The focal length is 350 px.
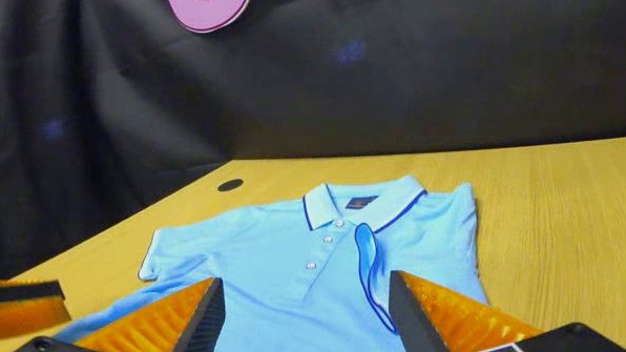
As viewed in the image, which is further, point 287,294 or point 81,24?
point 81,24

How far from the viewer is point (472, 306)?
4.29 inches

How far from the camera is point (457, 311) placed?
0.11 m

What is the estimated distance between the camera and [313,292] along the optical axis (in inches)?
12.05

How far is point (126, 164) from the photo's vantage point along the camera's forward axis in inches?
34.91

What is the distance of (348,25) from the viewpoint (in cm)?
49.6

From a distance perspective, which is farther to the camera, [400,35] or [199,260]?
[400,35]

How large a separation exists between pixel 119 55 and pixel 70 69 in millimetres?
160

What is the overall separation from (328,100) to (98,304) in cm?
53.1

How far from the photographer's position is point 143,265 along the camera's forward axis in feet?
1.35

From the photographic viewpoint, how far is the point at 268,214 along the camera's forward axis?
0.48 metres

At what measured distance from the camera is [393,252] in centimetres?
32.9

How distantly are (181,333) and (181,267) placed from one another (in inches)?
12.63

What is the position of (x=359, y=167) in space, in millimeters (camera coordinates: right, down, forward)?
(83, -16, 586)

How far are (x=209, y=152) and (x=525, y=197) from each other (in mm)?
688

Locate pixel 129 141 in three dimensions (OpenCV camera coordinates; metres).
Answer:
(-0.521, -0.099, 0.845)

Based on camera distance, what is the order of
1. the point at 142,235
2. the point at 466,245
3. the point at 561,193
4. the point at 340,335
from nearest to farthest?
the point at 340,335 → the point at 466,245 → the point at 561,193 → the point at 142,235

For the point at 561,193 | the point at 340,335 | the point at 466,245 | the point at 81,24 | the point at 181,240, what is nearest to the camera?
the point at 340,335

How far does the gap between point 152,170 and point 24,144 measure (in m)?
0.39

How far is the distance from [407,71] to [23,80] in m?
0.92

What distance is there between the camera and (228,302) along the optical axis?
0.32 metres

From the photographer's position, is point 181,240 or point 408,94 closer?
point 181,240

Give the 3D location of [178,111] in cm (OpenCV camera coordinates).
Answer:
(-33.5, -17.3, 76.5)
